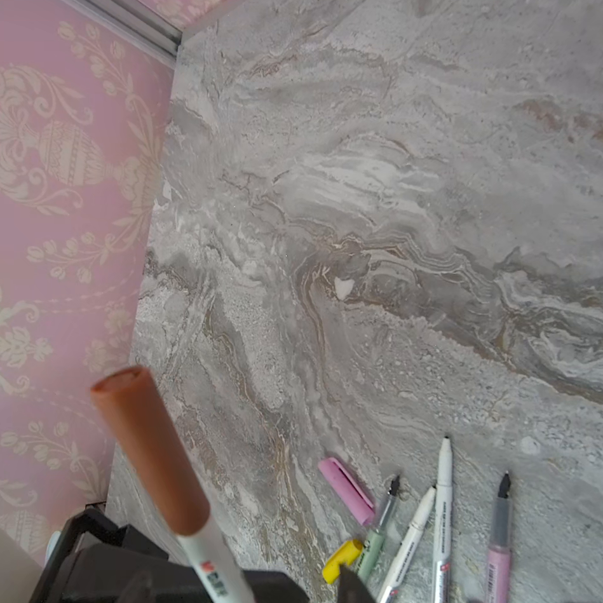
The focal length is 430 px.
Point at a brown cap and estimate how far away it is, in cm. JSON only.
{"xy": [125, 394], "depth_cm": 8.0}
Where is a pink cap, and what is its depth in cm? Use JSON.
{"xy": [333, 468], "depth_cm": 35.3}
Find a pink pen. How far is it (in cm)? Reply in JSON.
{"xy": [498, 542], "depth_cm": 25.8}
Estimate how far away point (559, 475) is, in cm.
24.7
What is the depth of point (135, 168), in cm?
69.5
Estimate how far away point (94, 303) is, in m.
0.690
